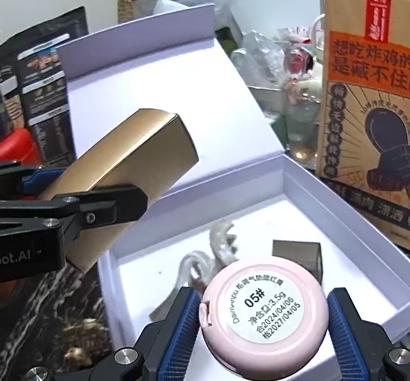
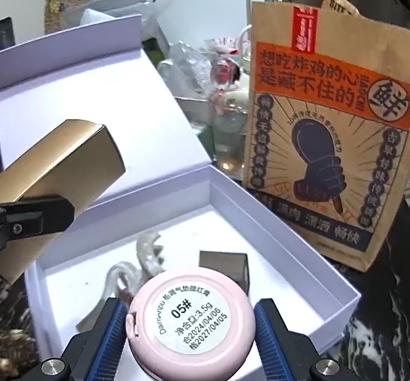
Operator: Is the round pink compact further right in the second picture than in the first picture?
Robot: no
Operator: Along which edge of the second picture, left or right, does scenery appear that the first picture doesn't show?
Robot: right
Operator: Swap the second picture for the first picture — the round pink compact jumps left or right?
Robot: right
